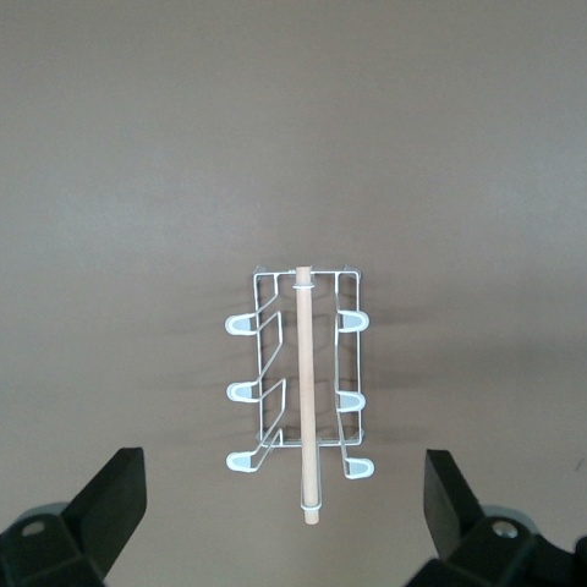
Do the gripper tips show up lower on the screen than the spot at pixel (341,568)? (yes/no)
No.
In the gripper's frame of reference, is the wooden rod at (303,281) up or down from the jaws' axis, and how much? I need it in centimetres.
You'd move 5.4 centimetres up.
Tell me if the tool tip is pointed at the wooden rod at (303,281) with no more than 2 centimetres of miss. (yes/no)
no
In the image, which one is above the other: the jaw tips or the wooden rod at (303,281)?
The wooden rod at (303,281) appears above the jaw tips in the image.
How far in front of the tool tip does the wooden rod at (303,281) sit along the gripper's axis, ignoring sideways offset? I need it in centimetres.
Looks like 26.9 centimetres.
